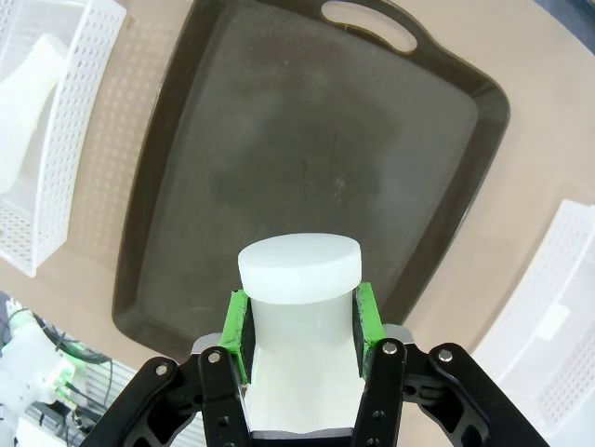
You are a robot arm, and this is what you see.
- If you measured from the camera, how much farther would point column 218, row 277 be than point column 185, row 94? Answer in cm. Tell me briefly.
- Point column 218, row 277 sits 6.4 centimeters further back.
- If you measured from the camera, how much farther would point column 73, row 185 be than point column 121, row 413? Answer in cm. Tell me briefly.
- Point column 73, row 185 sits 22.9 centimeters further back.
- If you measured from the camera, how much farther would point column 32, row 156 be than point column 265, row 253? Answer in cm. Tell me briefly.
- Point column 32, row 156 sits 15.2 centimeters further back.
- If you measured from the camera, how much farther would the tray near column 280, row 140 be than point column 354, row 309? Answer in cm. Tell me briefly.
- The tray near column 280, row 140 sits 15.5 centimeters further back.
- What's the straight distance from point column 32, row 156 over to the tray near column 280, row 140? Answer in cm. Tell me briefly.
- About 28.9 centimeters, straight-line.
